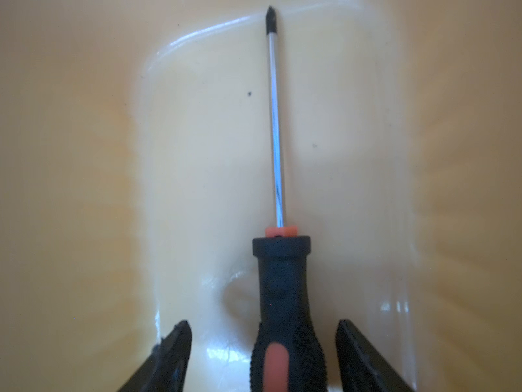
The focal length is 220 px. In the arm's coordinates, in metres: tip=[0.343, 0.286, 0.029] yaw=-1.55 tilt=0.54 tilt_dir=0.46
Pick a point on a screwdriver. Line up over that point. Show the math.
Screwdriver: pixel (286, 357)
Spot straight below the gripper: (262, 330)
Error right in the picture ≈ 0.012 m
Error up in the picture ≈ -0.002 m
Picture right, in the arm's axes = (cos(yaw), sin(yaw)) = (cos(-1.55), sin(-1.55)) = (0.021, -1.000)
Picture up, in the arm's axes = (-sin(yaw), cos(yaw)) = (1.000, 0.021)
Move = error right × picture right + error up × picture up = 0.012 × (0.021, -1.000) + (-0.002) × (1.000, 0.021) = (-0.002, -0.012) m
Goal = tip + move = (0.343, 0.286) + (-0.002, -0.012) = (0.341, 0.274) m
Length of the move = √((-0.002)² + (-0.012)²) = 0.012 m
Lined up already (within 0.02 m)? 0.012 < 0.02, so yes
